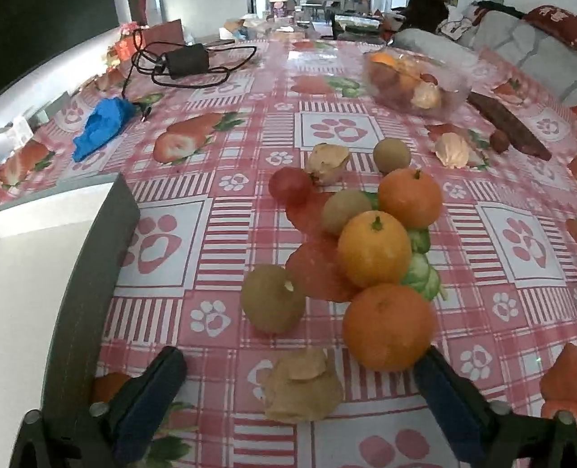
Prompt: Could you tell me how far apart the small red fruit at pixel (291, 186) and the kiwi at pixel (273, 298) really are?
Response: Around 7.2cm

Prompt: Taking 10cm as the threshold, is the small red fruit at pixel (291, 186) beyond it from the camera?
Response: Yes

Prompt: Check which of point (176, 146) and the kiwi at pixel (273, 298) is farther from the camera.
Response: Point (176, 146)

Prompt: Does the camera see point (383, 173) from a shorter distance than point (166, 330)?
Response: No

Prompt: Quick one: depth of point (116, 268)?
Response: Around 13.2cm

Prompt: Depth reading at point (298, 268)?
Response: Around 13.5cm

